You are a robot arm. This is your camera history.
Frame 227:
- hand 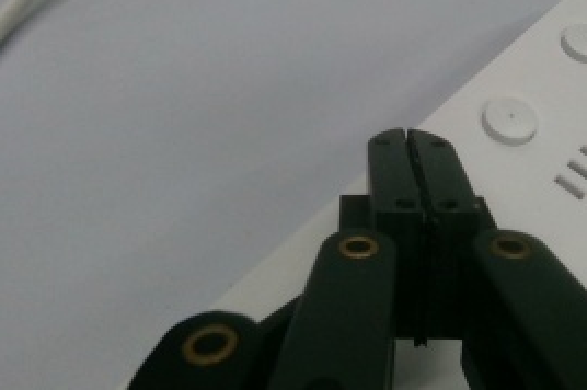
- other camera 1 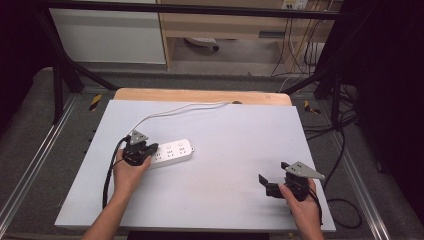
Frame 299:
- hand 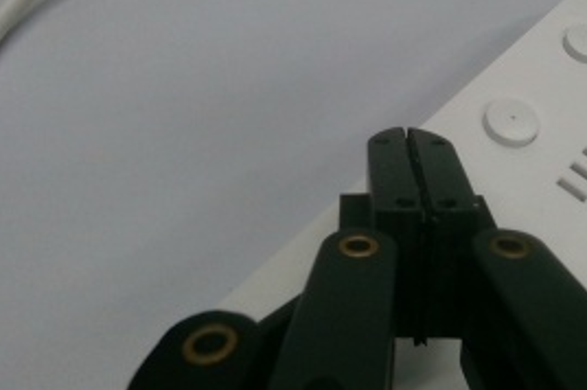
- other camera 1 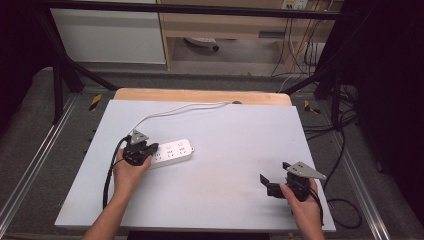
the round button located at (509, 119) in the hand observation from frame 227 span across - 1.5 centimeters
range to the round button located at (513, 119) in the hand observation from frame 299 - 12.5 centimeters
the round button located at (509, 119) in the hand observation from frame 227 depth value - 12.6 centimeters
